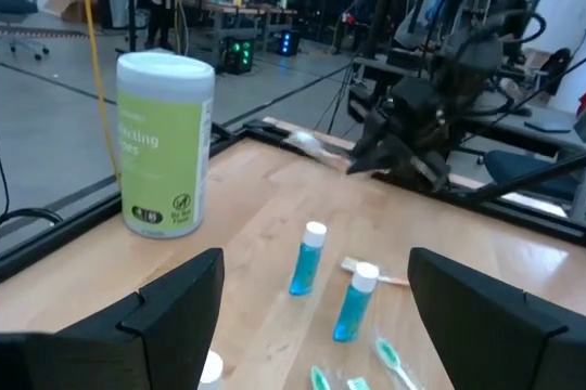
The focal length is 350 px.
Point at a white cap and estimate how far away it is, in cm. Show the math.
Position in the image: (365, 276)
Edges: (361, 290), (370, 263)
Size in the image = sqrt((370 - 361)^2 + (290 - 263)^2) = 28 px
Real size: about 2.7 cm
Depth = focal length * real size / size in the image = 350 * 2.7 / 28 = 33.8 cm
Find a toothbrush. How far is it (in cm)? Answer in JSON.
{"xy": [386, 352], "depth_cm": 35.7}
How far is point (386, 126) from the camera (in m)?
0.468
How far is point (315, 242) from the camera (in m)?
0.381
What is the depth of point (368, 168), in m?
0.477
